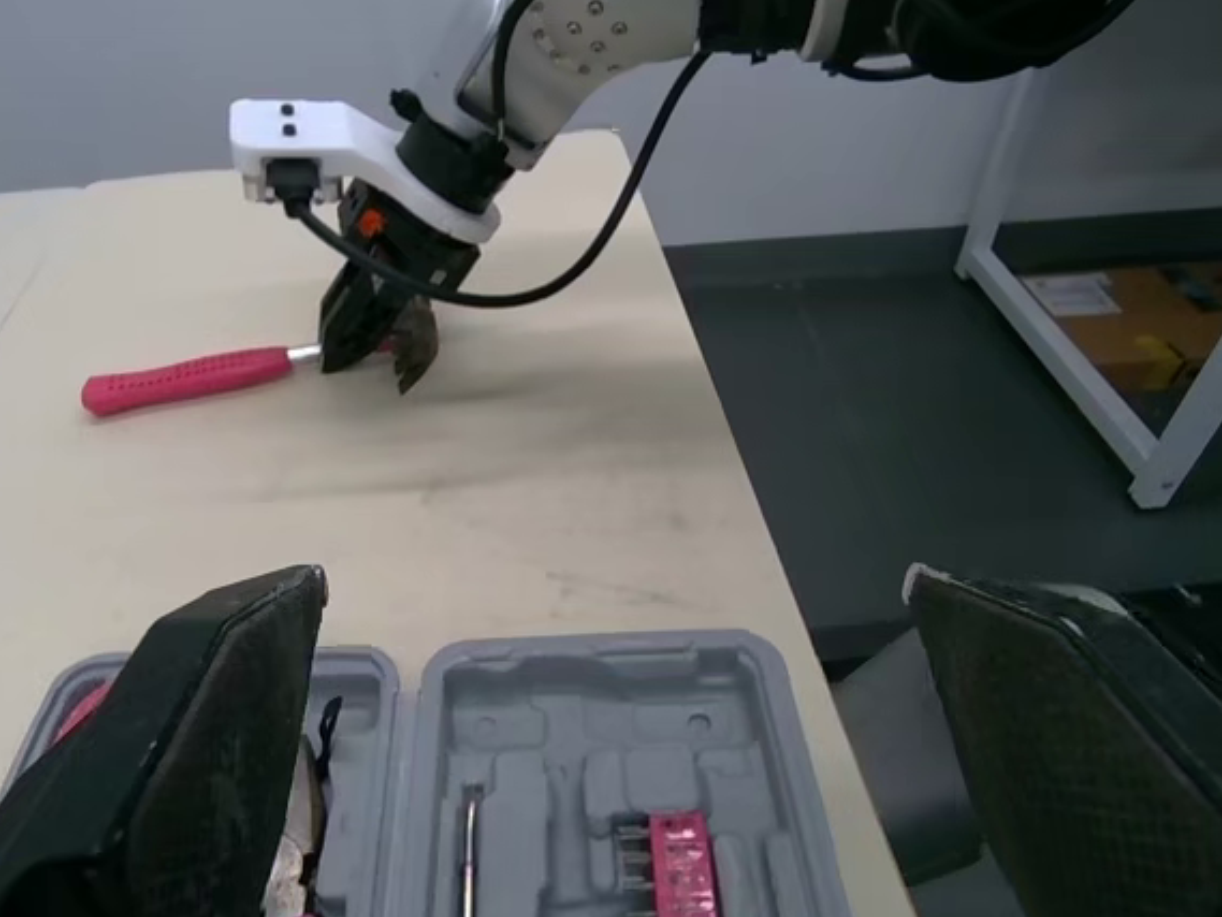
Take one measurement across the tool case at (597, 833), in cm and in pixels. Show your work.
Actual size ≈ 14.2 cm
Endpoints: (326, 845), (826, 824)
Size in the image = √((826 - 326)² + (845 - 824)²) = 500 px
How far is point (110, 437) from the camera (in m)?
0.409
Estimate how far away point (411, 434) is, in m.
0.398
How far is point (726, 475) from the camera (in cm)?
37.2
